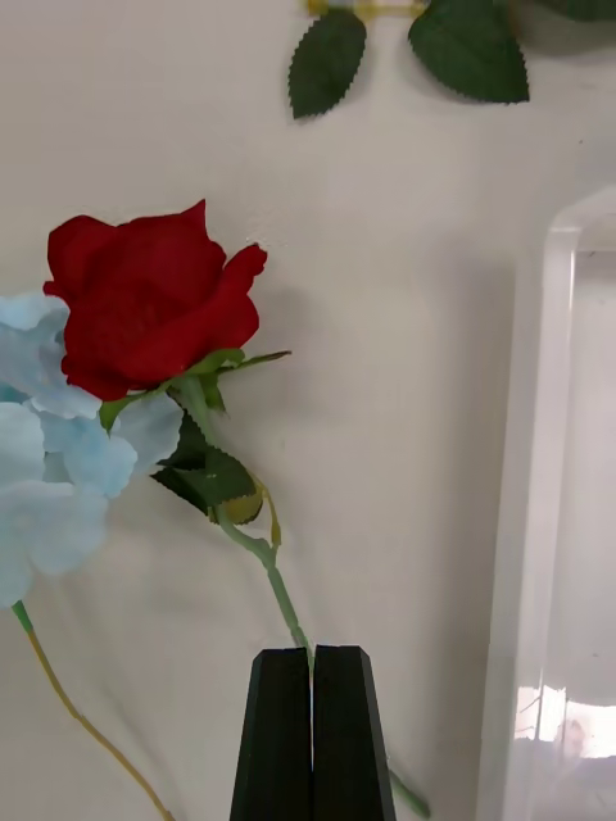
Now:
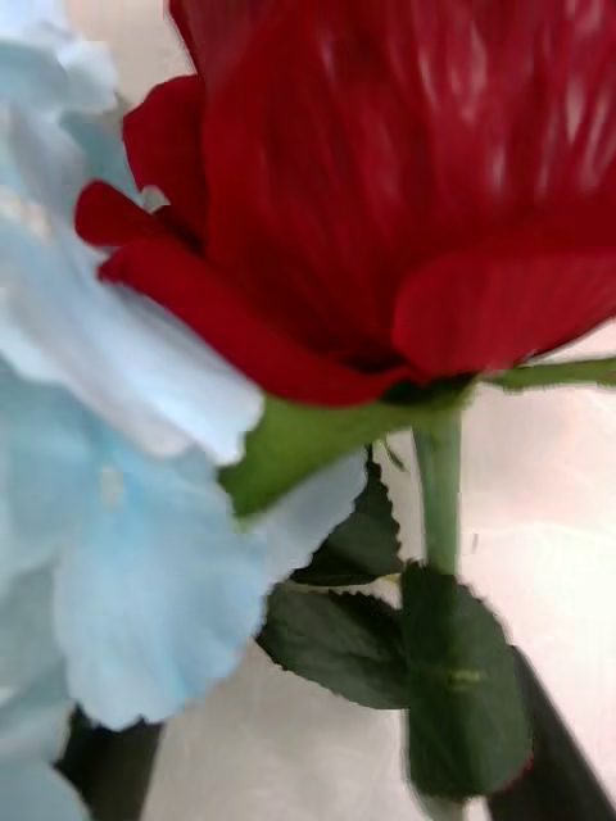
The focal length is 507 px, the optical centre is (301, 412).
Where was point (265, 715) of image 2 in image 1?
[208, 539]
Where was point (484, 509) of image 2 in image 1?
[280, 426]
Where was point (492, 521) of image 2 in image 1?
[285, 431]
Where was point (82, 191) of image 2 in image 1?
[62, 358]
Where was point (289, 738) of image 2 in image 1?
[222, 549]
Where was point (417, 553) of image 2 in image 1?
[254, 453]
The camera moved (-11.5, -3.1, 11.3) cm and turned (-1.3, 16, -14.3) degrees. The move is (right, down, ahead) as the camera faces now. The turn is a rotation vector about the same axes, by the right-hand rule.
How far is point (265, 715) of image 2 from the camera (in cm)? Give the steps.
Match in image 1: (208, 539)
Lens distortion: small
With the camera's turn undone = (208, 539) rotated by (1.3, -16, 14.3) degrees = (20, 491)
Parallax in x = 20 - 265 = -245 px
Pixels from centre = 20 - 301 = -281 px
Depth = (focal length * move right - pixels from centre * move ahead) / parallax = (507 * (-11.5) - (-281) * 11.3) / (-245) = (-5830.5 - (-3175.3)) / (-245) = -2655.2 / (-245) = 10.8 cm
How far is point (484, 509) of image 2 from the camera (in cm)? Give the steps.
Match in image 1: (280, 426)
Lens distortion: small
With the camera's turn undone = (280, 426) rotated by (1.3, -16, 14.3) degrees = (133, 391)
Parallax in x = 133 - 484 = -351 px
Pixels from centre = 133 - 301 = -168 px
Depth = (focal length * move right - pixels from centre * move ahead) / parallax = (507 * (-11.5) - (-168) * 11.3) / (-351) = (-5830.5 - (-1898.4)) / (-351) = -3932.1 / (-351) = 11.2 cm
